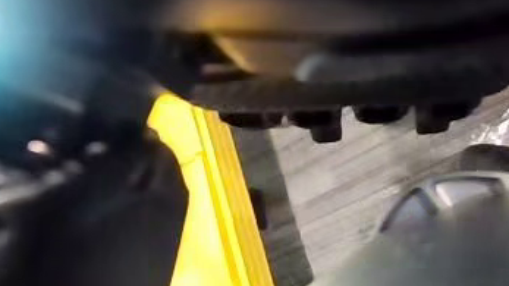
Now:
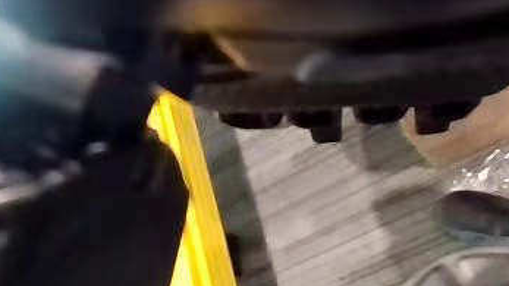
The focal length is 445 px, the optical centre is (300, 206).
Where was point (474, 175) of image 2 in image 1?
[493, 128]
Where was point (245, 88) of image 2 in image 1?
on the gripper
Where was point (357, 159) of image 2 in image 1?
hidden
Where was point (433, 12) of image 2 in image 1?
on the gripper
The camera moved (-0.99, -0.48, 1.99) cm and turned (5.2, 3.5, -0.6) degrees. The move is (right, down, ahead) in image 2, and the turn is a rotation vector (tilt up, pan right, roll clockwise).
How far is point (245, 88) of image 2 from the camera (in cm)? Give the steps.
Match in image 1: it moves with the camera, so can't triangulate
Estimated depth ≈ 6.6 cm
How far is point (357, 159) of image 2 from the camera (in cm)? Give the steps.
Match in image 1: hidden, so can't triangulate
Estimated depth ≈ 63.2 cm
